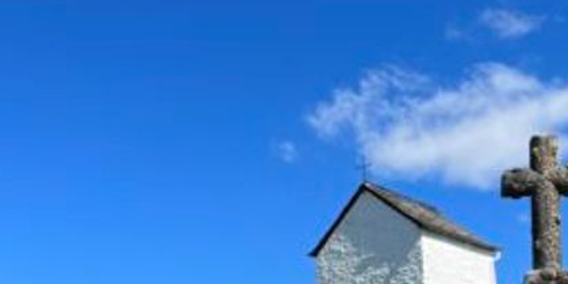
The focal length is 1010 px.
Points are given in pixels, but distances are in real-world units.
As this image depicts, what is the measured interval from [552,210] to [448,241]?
31.5 metres

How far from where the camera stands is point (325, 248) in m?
39.2

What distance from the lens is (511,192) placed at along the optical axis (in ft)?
24.5

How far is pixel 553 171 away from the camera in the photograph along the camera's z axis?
746 centimetres

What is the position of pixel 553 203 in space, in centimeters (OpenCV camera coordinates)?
(199, 45, 742)

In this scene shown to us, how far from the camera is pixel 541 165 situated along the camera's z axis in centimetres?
753

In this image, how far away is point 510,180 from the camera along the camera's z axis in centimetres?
746

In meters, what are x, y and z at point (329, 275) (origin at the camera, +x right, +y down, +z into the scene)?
(1.75, 5.15, 38.76)

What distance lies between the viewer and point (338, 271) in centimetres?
3861

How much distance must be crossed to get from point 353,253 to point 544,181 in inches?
1237

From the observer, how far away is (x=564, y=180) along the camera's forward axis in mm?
7427

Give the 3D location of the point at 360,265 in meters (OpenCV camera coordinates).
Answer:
(2.91, 4.71, 38.19)

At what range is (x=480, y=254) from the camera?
39949 millimetres

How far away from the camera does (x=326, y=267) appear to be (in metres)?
38.9
